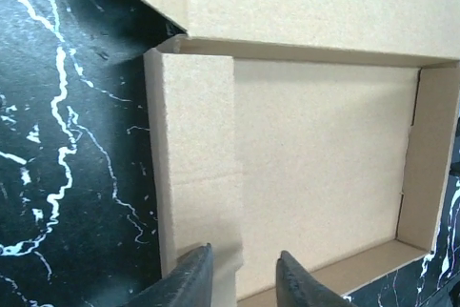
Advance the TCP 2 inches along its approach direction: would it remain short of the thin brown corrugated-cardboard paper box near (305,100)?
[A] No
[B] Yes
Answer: B
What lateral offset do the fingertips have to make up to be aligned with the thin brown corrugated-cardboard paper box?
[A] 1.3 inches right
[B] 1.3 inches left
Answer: A
